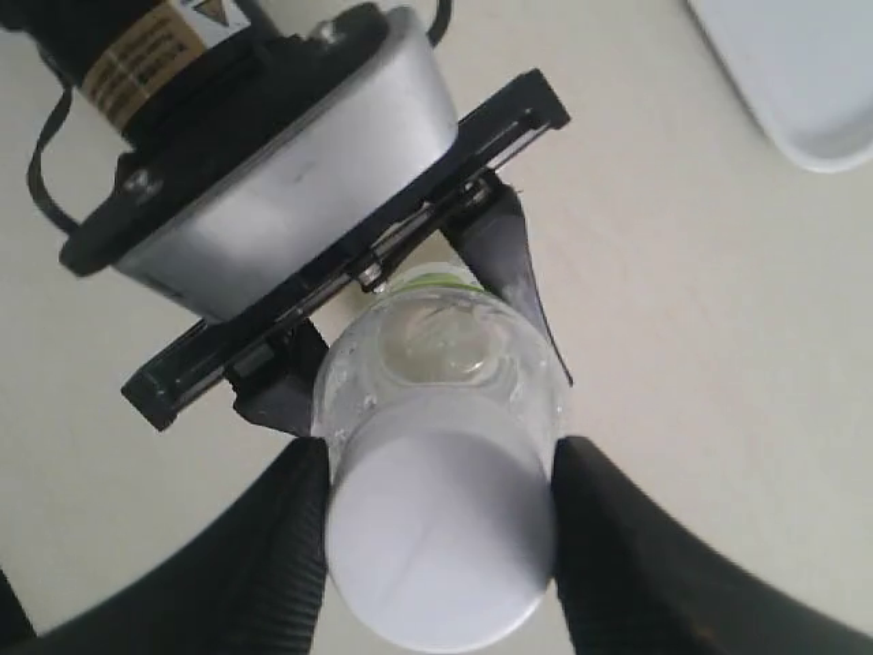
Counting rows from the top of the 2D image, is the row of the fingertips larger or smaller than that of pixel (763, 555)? Smaller
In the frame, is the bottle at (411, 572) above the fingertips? No
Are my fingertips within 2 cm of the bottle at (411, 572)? No
